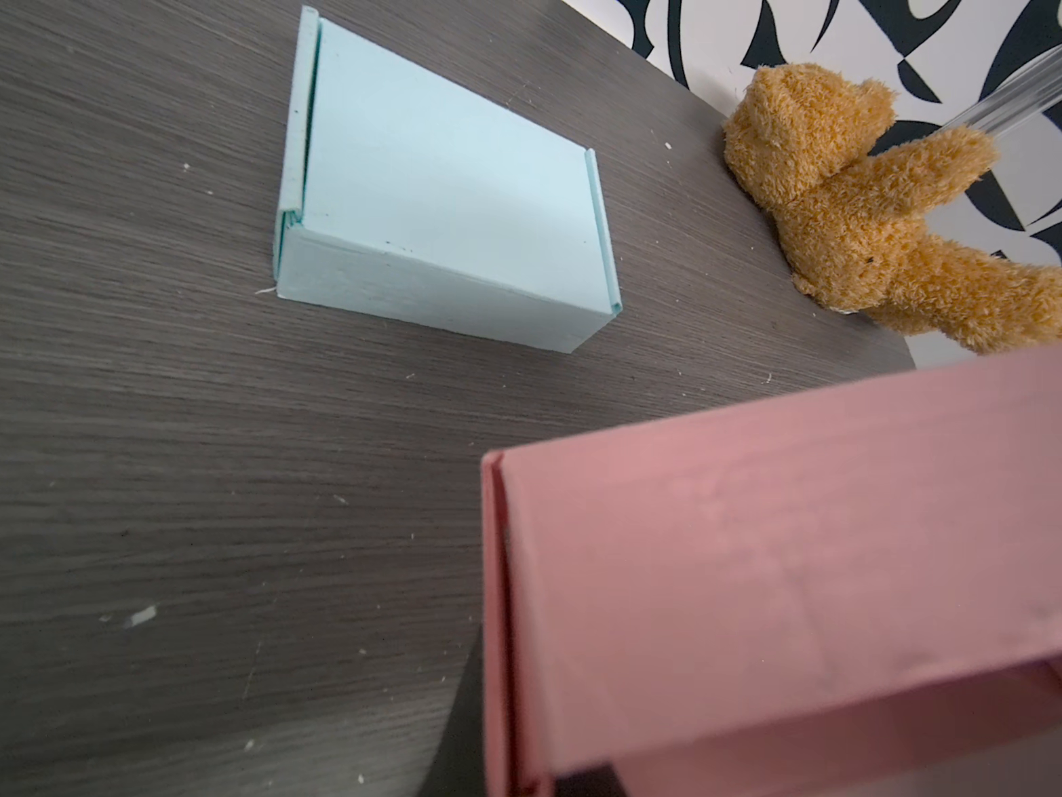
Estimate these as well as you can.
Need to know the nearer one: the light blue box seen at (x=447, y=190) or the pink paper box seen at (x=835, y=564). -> The pink paper box.
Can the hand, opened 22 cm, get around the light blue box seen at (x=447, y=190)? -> Yes.
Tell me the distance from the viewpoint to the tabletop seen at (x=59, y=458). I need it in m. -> 0.13 m.
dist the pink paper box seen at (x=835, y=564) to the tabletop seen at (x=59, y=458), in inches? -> 8 in.
